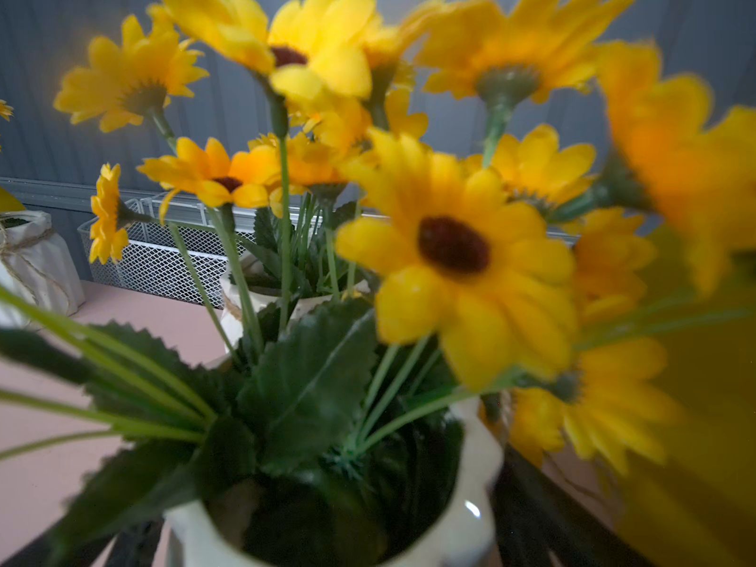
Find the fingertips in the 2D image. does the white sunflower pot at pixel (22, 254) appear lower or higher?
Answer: The white sunflower pot at pixel (22, 254) is higher in the 2D image.
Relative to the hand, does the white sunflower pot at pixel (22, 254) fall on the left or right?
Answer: Looks like left.
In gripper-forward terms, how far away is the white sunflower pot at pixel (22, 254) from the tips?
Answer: 16.7 centimetres more.
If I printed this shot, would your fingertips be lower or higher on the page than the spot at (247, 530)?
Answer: The fingertips are higher in the shot.
